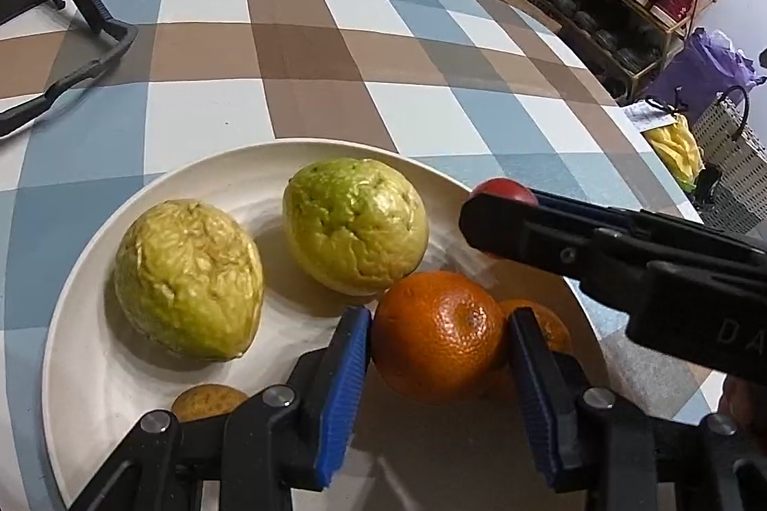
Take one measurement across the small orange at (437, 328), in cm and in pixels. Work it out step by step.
Real size ≈ 3.8 cm
Endpoints: (437, 270), (437, 403)
Apparent size = 403 - 270 = 133 px
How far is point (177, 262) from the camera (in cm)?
9.1
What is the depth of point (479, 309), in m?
0.117
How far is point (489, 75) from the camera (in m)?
0.329
